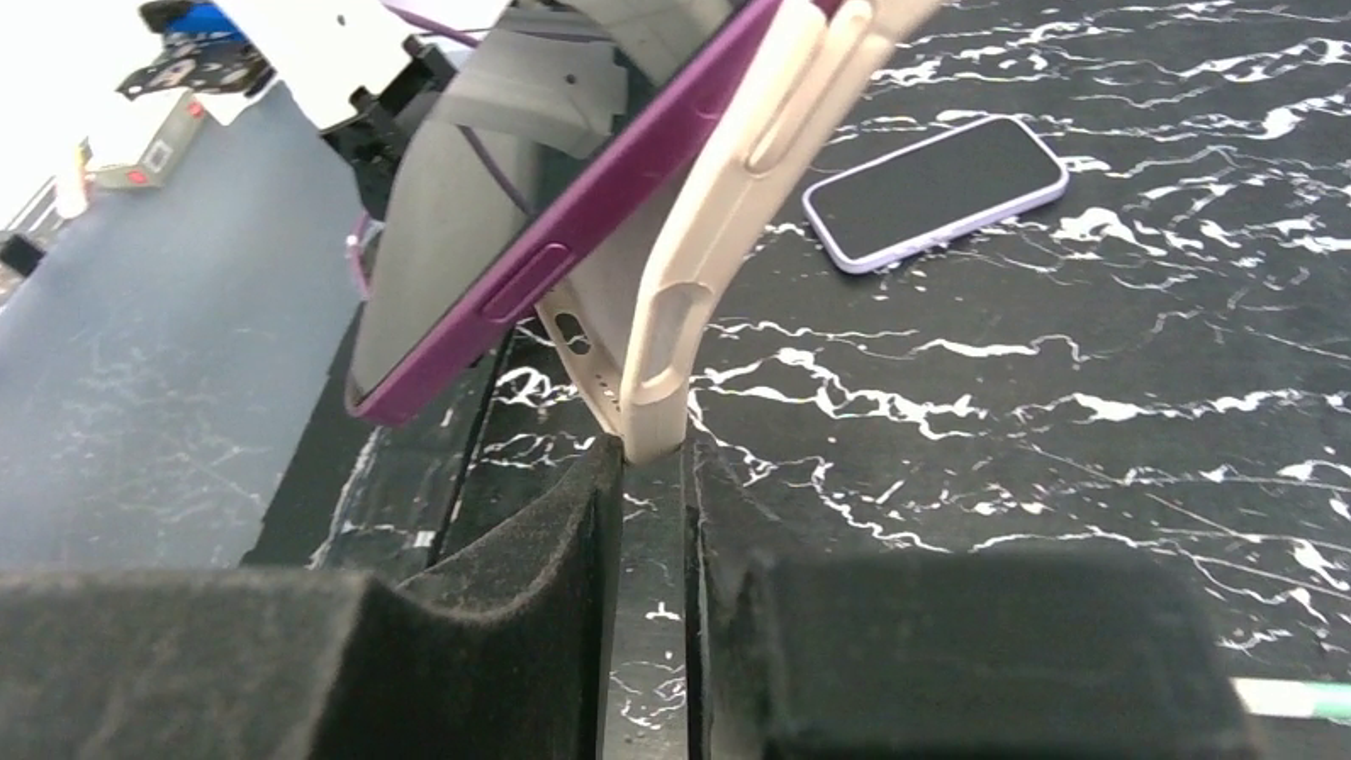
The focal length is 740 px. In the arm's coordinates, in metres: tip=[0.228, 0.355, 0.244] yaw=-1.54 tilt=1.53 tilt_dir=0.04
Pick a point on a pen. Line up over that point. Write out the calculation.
Pen: pixel (1319, 703)
Where the gripper would land: (772, 701)
Gap right in the image ≈ 0.209 m
Gap up in the image ≈ -0.015 m
Image right, in the arm's axes = (cos(yaw), sin(yaw)) = (cos(-1.54), sin(-1.54)) = (0.031, -1.000)
Image up, in the arm's axes = (-sin(yaw), cos(yaw)) = (1.000, 0.031)
Move = gap right · image right + gap up · image up = 0.209 · (0.031, -1.000) + (-0.015) · (1.000, 0.031) = (-0.009, -0.209) m
New position = tip + move = (0.228, 0.355) + (-0.009, -0.209) = (0.219, 0.146) m
Distance to move = √((-0.009)² + (-0.209)²) = 0.209 m
Already lined up (within 0.02 m)? 0.209 ≥ 0.02, so no
